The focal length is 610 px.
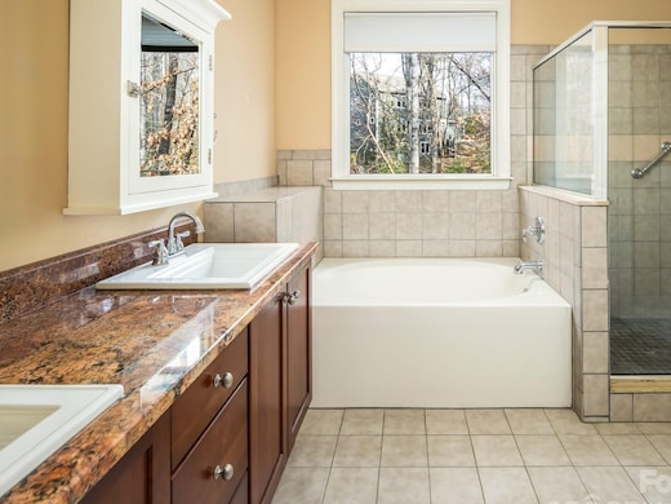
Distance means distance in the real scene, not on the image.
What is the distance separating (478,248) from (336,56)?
165 centimetres

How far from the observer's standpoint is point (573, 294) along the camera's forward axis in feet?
9.56

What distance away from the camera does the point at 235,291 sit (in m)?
1.69

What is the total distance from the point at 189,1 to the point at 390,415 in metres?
2.01

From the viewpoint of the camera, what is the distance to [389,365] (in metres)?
3.03

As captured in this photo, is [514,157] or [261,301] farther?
[514,157]

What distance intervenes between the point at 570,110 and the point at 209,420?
2.76 metres

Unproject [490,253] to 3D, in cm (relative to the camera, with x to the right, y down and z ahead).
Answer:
(108, 1, 418)

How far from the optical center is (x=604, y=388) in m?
2.81

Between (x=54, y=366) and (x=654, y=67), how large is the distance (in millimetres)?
2915

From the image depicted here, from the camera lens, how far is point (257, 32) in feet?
12.0

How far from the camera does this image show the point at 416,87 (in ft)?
13.8

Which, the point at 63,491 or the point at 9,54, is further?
the point at 9,54

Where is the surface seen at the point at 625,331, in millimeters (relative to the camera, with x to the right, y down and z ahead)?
(1440, 394, 2981)

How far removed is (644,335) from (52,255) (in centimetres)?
272

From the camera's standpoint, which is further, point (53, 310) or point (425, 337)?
point (425, 337)

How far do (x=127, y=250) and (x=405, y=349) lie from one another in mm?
1514

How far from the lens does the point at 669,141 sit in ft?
9.69

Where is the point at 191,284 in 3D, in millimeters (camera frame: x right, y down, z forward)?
(-401, 91, 1721)

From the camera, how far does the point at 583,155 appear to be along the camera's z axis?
3061 mm

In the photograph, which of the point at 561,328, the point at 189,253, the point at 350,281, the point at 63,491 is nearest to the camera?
the point at 63,491

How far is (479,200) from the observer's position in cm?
416

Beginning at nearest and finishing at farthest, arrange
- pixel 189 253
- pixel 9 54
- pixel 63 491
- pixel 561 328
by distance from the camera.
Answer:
1. pixel 63 491
2. pixel 9 54
3. pixel 189 253
4. pixel 561 328
